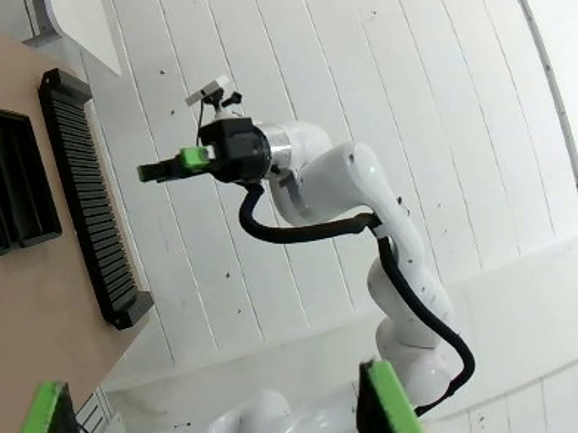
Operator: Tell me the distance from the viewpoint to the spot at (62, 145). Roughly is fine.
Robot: about 0.9 m
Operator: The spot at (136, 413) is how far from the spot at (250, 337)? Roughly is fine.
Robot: about 0.6 m
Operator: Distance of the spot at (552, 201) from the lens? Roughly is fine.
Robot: about 2.1 m
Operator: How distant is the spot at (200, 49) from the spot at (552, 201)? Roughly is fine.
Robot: about 1.6 m
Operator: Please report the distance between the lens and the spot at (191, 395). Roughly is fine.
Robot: about 2.1 m
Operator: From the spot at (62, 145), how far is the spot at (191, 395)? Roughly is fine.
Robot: about 1.5 m
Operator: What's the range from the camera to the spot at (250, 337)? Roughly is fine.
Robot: about 2.1 m
